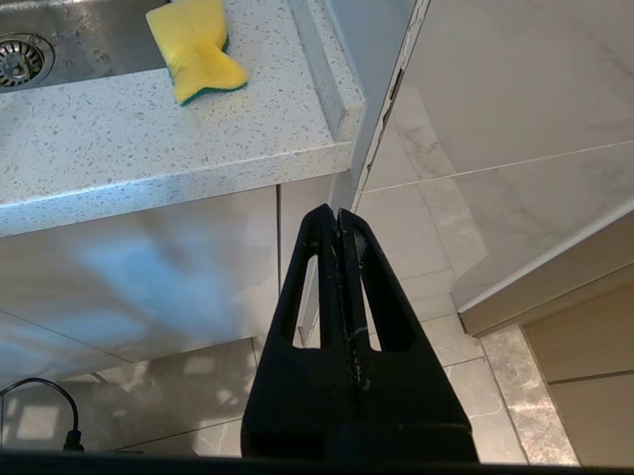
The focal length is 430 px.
Operator: Looking at this photo, what's the depth of point (228, 121)? Round it.
Robot: roughly 13 inches
Operator: Depth reading at point (219, 299)? Round it.
Robot: roughly 27 inches
Operator: Estimate the distance from the camera to point (192, 261). Round it.
Robot: roughly 20 inches
Operator: Can you see whether point (172, 239) or point (72, 297) is farther from the camera?
Robot: point (72, 297)
